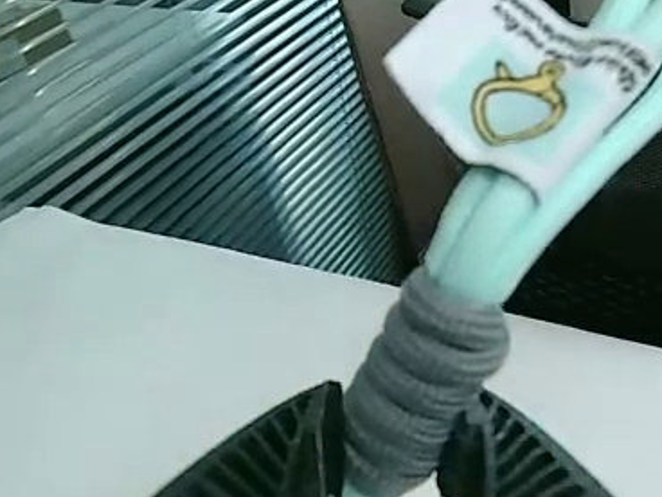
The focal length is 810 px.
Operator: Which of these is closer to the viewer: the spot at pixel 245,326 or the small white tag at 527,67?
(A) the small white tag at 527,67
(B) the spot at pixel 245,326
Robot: A
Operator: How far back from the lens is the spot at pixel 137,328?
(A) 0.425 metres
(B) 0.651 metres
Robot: B
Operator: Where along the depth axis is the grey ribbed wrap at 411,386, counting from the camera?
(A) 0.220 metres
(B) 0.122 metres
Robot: B
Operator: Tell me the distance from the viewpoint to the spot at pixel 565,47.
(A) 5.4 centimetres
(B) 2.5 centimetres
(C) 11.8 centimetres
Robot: C
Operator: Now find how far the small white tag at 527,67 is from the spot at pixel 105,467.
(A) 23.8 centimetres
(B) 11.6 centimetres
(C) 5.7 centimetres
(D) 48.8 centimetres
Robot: D
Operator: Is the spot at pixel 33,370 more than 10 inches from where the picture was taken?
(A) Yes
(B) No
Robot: A
